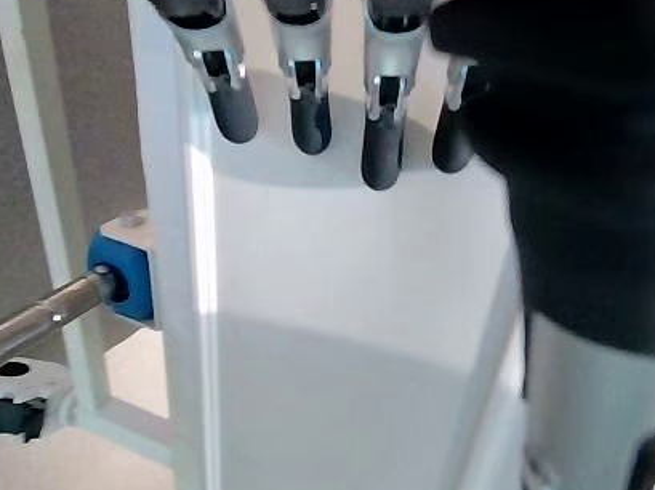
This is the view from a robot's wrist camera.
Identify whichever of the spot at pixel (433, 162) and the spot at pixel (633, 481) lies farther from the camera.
spot at pixel (433, 162)

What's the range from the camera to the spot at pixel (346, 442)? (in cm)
22.2

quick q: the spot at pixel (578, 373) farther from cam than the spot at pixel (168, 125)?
No.

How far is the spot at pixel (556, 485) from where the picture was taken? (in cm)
6.8

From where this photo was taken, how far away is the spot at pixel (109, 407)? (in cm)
46.3

